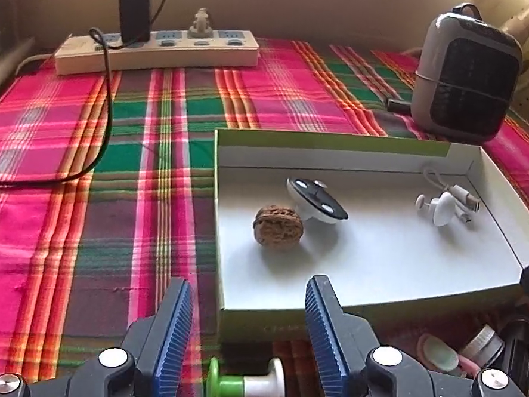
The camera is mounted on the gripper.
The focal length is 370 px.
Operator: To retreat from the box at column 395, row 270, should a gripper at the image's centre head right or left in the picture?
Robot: left
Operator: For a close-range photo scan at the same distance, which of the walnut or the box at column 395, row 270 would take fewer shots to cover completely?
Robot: the walnut
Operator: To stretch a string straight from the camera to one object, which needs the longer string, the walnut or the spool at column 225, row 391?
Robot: the walnut
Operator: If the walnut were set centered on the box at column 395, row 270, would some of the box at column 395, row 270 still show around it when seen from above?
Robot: yes
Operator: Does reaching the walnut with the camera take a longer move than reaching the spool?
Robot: yes
